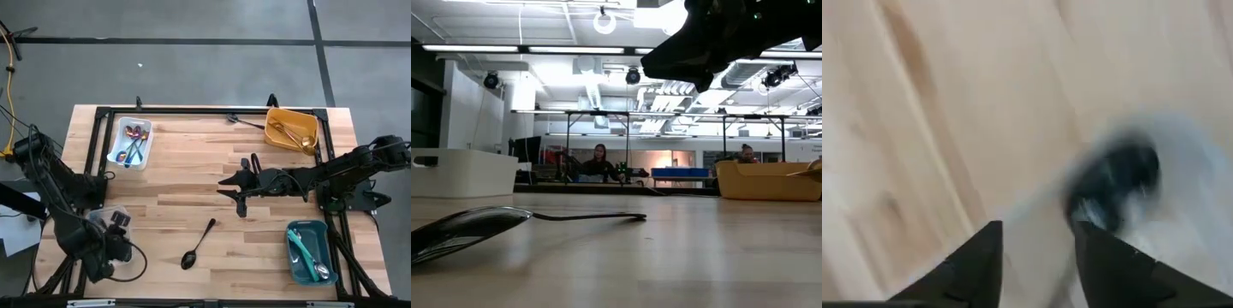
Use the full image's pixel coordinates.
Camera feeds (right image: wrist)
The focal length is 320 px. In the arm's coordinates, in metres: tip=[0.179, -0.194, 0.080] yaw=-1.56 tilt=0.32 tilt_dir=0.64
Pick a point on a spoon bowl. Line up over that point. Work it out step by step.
Spoon bowl: pixel (1115, 177)
Spot straight below the gripper: (1059, 196)
Offset right in the picture ~ 0.034 m
Offset up in the picture ~ 0.012 m
Picture right, in the arm's axes = (cos(yaw), sin(yaw)) = (cos(-1.56), sin(-1.56)) = (0.011, -1.000)
Picture up, in the arm's axes = (-sin(yaw), cos(yaw)) = (1.000, 0.011)
Move = offset right * picture right + offset up * picture up = 0.034 * (0.011, -1.000) + 0.012 * (1.000, 0.011) = (0.012, -0.034) m
Goal = tip + move = (0.179, -0.194) + (0.012, -0.034) = (0.191, -0.228) m
Distance to move = sqrt(0.012**2 + (-0.034)**2) = 0.036 m
Lined up before moving (within 0.02 m)? 0.036 >= 0.02, so no
